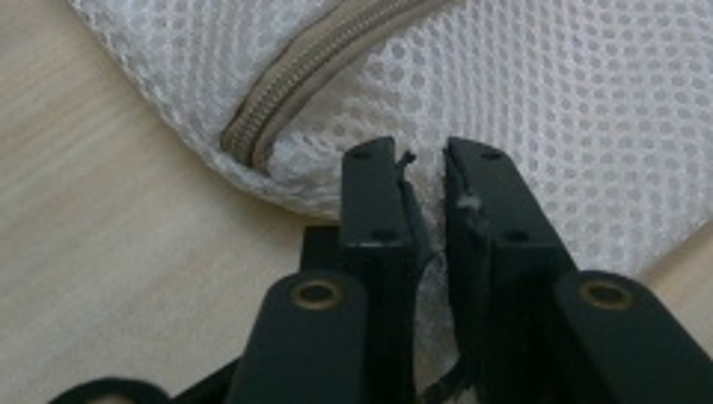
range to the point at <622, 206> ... 109 mm
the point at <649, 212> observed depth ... 109 mm
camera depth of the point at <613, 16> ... 131 mm
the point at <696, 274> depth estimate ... 121 mm
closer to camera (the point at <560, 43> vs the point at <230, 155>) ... the point at <230, 155>
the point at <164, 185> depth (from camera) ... 122 mm
